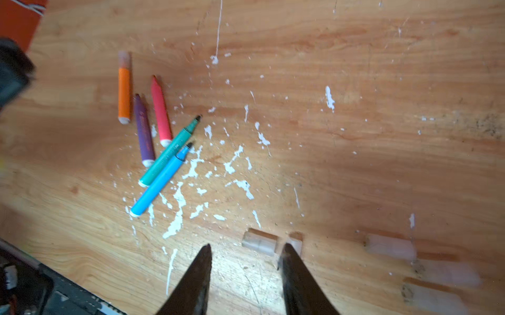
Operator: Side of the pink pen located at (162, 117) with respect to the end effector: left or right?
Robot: With respect to the fingers, the pink pen located at (162, 117) is located on the left.
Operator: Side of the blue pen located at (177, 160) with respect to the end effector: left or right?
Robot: With respect to the fingers, the blue pen located at (177, 160) is located on the left.
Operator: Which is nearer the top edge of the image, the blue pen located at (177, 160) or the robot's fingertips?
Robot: The blue pen located at (177, 160) is nearer the top of the image than the robot's fingertips.
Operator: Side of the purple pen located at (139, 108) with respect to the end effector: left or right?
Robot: With respect to the fingers, the purple pen located at (139, 108) is located on the left.
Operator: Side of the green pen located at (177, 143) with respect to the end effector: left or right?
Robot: With respect to the fingers, the green pen located at (177, 143) is located on the left.
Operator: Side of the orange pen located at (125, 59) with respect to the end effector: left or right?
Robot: With respect to the fingers, the orange pen located at (125, 59) is located on the left.
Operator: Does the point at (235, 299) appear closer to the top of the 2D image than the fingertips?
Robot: No.
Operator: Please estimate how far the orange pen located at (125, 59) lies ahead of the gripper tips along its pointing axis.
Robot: Projected onto the approach axis, the distance from the fingertips to the orange pen located at (125, 59) comes to 30.2 cm.
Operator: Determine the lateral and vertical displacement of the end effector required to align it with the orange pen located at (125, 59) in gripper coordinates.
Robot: The sideways and vertical offset from the gripper's axis to the orange pen located at (125, 59) is 21.8 cm left and 8.4 cm up.
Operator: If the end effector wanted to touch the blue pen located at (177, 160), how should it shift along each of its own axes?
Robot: The TCP reaches the blue pen located at (177, 160) after a tool-frame translation of 9.1 cm left, 2.9 cm down and 14.9 cm forward.
